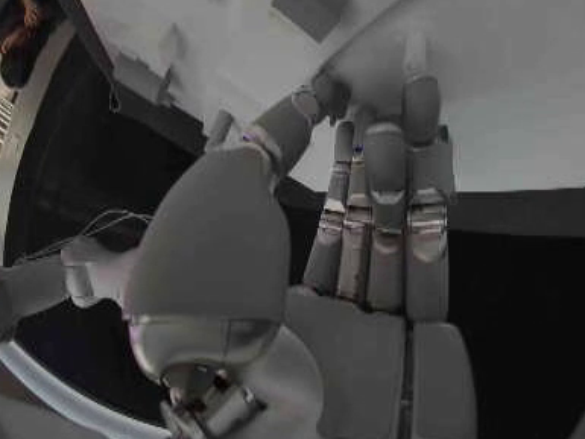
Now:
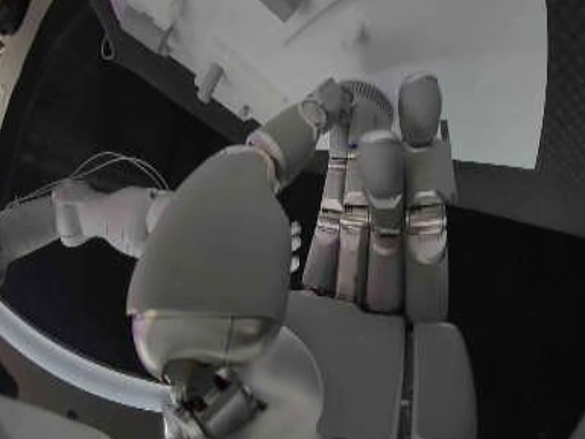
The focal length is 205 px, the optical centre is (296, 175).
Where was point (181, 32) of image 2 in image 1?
[181, 77]
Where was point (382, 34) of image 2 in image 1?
[451, 49]
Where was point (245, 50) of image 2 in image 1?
[259, 91]
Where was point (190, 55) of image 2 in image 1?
[196, 102]
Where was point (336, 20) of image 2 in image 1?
[388, 36]
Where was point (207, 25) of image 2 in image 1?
[210, 65]
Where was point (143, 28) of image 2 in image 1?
[139, 76]
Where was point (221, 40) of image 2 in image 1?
[228, 81]
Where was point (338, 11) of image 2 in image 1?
[391, 22]
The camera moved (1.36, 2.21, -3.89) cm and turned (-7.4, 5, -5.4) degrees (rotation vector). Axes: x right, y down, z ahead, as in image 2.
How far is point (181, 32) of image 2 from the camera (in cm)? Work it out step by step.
In image 1: (181, 77)
Lens distortion: too large to triangulate
Depth: about 20.1 cm
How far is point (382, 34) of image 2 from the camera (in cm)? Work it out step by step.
In image 1: (451, 49)
Lens distortion: too large to triangulate
Depth: about 10.5 cm
